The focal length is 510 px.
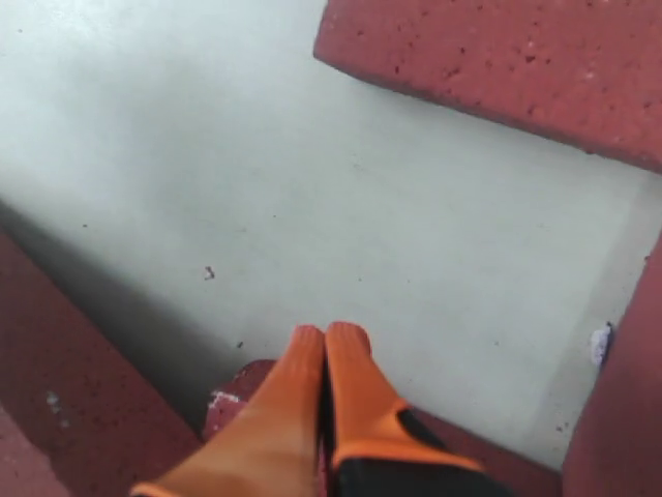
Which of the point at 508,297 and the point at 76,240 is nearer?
the point at 508,297

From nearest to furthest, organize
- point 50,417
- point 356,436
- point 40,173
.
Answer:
point 356,436, point 50,417, point 40,173

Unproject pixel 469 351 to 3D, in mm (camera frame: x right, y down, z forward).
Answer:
(56, 50, 207)

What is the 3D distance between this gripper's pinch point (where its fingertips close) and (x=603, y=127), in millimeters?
96

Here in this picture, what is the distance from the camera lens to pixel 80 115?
0.797 feet

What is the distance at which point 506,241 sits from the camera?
196mm

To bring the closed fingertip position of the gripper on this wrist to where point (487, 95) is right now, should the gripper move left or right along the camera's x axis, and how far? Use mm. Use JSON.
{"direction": "right", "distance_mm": 45}

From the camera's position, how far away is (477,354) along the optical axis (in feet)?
0.675

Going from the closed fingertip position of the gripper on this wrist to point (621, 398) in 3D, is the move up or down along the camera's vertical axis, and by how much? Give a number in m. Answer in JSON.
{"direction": "down", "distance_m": 0.023}

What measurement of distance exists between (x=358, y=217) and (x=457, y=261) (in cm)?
4.4

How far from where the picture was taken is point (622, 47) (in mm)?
134

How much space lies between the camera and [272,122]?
0.216 metres

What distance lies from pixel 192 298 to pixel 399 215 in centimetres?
10.7

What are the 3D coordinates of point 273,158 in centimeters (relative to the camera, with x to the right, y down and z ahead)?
(-2.4, -2.9, 21.8)

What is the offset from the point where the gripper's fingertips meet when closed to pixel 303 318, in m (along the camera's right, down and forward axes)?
(-0.011, 0.009, 0.106)

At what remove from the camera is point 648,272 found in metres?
0.176

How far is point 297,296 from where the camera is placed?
225 millimetres

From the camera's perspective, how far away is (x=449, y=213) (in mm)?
200

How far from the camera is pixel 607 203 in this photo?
0.602 feet

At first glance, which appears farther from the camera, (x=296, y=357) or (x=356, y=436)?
(x=296, y=357)

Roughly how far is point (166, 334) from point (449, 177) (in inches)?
6.04

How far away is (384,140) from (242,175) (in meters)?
0.065

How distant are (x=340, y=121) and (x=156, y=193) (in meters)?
0.094

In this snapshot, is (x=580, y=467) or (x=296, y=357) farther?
(x=580, y=467)

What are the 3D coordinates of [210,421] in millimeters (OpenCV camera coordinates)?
(-44, 72, 190)

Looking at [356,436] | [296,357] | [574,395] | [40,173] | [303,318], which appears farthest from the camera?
[40,173]
